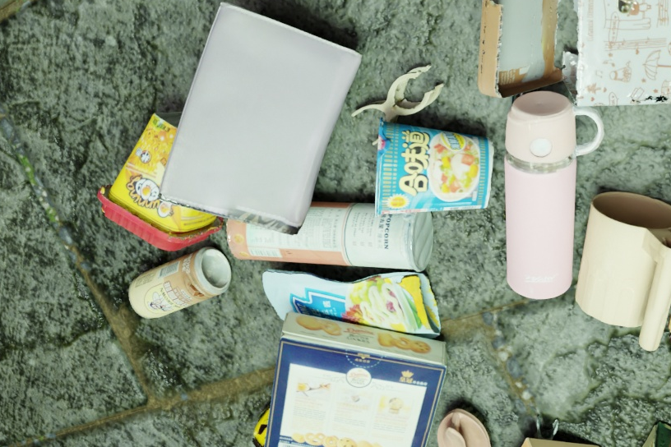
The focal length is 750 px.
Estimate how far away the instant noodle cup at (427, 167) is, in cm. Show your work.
Opposite edges: (376, 167), (493, 167)
Physical span parallel to the image plane ~ 11.4 cm
Span in pixels = 493 - 376 = 117 px
Distance from the camera = focal length * physical span / span in pixels = 750 * 11.4 / 117 = 73.1 cm
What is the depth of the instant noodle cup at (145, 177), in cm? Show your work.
Opposite edges: (151, 115), (200, 241)
Physical span parallel to the image plane ~ 15.0 cm
Span in pixels = sqrt((200 - 151)**2 + (241 - 115)**2) = 135 px
Distance from the camera = focal length * physical span / span in pixels = 750 * 15.0 / 135 = 83.3 cm
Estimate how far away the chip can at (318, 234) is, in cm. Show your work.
Opposite edges: (227, 226), (433, 240)
Physical span parallel to the image plane ~ 22.2 cm
Span in pixels = sqrt((433 - 227)**2 + (240 - 226)**2) = 206 px
Distance from the camera = focal length * physical span / span in pixels = 750 * 22.2 / 206 = 80.8 cm
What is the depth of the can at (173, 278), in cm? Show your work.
Opposite edges: (130, 303), (230, 263)
Physical span parallel to the image plane ~ 12.8 cm
Span in pixels = sqrt((230 - 130)**2 + (303 - 263)**2) = 108 px
Distance from the camera = focal length * physical span / span in pixels = 750 * 12.8 / 108 = 88.9 cm
